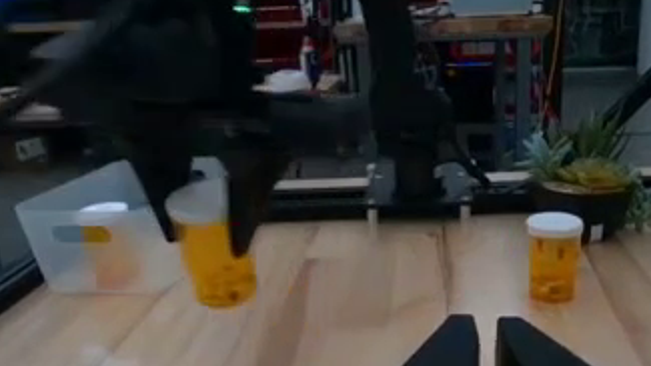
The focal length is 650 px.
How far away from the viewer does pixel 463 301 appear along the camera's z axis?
1.750 feet

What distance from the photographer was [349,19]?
2331 millimetres

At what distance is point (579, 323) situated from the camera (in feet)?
1.550

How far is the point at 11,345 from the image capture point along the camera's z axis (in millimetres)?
547

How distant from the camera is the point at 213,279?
1.304 feet

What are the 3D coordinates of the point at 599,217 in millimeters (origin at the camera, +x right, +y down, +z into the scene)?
(271, 33, 609)

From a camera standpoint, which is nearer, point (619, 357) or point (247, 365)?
point (619, 357)

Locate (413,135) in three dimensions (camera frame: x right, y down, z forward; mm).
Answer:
(100, -53, 728)

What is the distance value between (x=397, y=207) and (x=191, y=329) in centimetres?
28.9

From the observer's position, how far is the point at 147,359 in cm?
50.2

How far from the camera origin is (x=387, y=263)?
2.062 ft

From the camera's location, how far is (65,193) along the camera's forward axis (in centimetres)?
67.9

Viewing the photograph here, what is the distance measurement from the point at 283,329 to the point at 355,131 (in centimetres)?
24.6

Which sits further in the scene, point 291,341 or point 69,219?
point 69,219

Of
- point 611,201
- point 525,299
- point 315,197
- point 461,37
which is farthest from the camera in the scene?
point 461,37

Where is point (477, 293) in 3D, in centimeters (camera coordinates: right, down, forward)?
(13.1, 9.5, 54.3)

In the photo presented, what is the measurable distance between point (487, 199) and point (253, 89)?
0.450 m

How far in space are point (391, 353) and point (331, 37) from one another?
6.502 ft

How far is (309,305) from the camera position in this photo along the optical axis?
1.832ft

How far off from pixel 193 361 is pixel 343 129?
0.253 metres

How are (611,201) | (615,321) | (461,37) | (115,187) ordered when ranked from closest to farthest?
(615,321) < (611,201) < (115,187) < (461,37)

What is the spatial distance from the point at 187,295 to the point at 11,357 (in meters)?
0.141
